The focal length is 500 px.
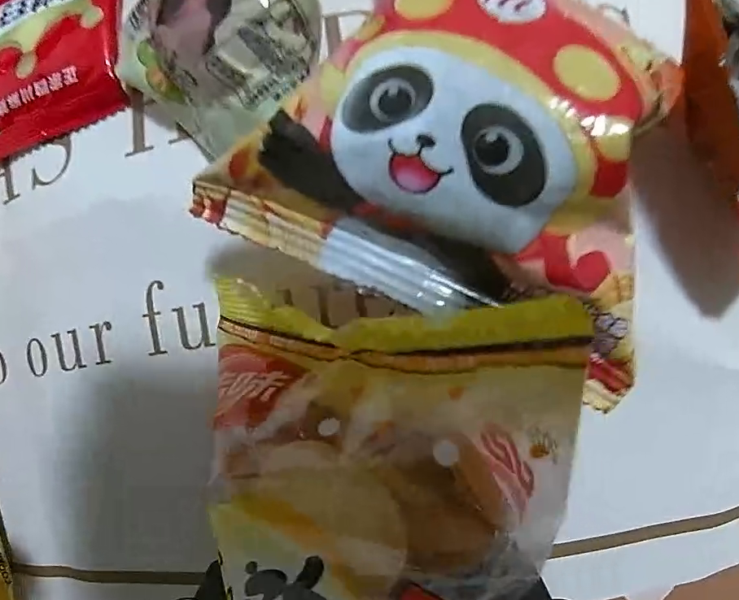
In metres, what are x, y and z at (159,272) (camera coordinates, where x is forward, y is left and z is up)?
(0.118, 0.052, 0.008)

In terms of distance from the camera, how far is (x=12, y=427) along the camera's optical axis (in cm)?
12.3

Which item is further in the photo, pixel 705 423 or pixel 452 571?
pixel 705 423

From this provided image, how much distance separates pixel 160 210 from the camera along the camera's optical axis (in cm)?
11.7

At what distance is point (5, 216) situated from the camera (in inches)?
4.71

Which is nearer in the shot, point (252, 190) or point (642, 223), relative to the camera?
point (252, 190)

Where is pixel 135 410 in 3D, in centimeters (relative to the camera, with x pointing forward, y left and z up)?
(12.1, 6.2, -2.7)

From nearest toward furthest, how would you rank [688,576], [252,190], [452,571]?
1. [452,571]
2. [252,190]
3. [688,576]

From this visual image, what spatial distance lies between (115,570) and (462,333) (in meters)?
0.127

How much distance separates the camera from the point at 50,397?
0.399 ft

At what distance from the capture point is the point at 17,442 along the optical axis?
0.405 ft

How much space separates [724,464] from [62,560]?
0.202 m

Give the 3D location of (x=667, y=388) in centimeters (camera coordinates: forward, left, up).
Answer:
(10.8, -7.4, -1.9)

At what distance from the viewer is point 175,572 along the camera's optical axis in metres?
0.120

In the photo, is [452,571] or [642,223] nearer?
[452,571]

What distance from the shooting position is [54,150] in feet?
0.389

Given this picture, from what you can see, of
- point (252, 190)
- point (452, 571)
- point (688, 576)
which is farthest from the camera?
point (688, 576)

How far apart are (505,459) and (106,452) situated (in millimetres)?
110

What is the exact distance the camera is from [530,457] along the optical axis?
66mm

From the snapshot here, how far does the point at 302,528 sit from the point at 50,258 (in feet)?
0.344

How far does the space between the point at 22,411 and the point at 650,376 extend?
0.574 feet

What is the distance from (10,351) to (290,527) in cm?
11.2

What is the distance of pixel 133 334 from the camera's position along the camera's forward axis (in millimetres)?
119
